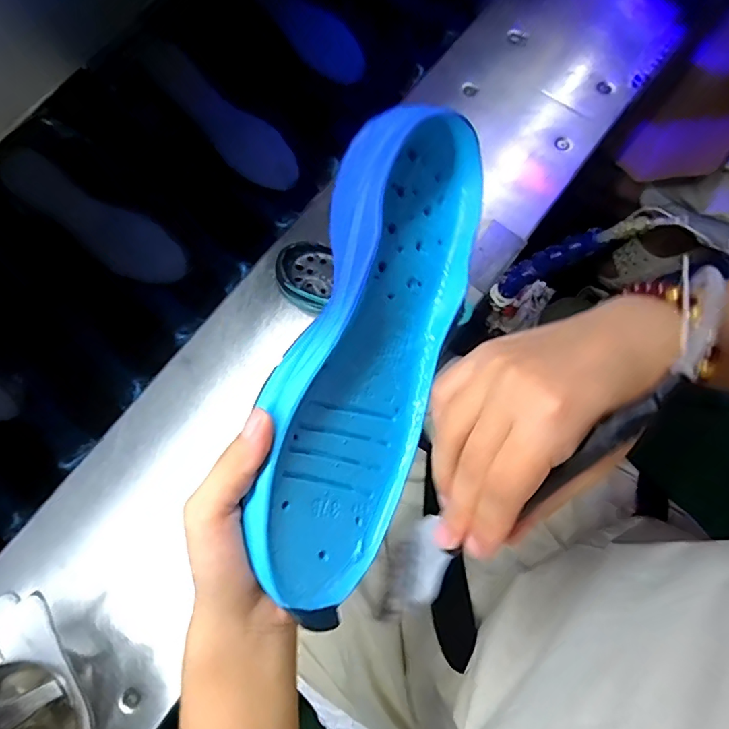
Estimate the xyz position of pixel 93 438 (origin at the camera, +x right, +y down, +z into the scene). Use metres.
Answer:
(-0.329, 0.090, 0.599)

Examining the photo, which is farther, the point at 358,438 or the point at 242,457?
the point at 358,438

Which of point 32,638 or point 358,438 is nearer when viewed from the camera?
point 358,438

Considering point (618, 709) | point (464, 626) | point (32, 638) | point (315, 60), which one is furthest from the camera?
point (315, 60)

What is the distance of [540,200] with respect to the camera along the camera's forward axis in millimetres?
628

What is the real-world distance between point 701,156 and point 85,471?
0.934 meters

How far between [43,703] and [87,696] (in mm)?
54

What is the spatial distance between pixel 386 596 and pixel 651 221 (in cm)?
36.6

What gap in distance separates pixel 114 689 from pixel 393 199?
1.743 feet

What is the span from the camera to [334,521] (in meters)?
0.253

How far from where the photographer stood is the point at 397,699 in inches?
16.96

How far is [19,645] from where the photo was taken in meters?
0.479

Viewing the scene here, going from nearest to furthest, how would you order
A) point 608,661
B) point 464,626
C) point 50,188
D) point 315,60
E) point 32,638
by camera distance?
point 608,661 → point 464,626 → point 32,638 → point 50,188 → point 315,60

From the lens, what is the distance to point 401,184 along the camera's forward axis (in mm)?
262

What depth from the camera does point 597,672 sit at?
0.213 metres

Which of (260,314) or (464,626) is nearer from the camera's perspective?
(464,626)

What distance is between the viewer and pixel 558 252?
1.527 feet

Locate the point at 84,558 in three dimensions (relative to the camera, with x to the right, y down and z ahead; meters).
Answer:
(-0.290, 0.201, 0.509)

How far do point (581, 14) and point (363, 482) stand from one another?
0.768 metres

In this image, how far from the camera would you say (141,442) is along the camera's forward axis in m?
0.536

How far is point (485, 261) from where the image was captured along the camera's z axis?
0.585 m

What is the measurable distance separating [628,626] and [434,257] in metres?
0.206

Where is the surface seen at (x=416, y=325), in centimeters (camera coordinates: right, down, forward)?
(3.0, -2.2, 28.0)
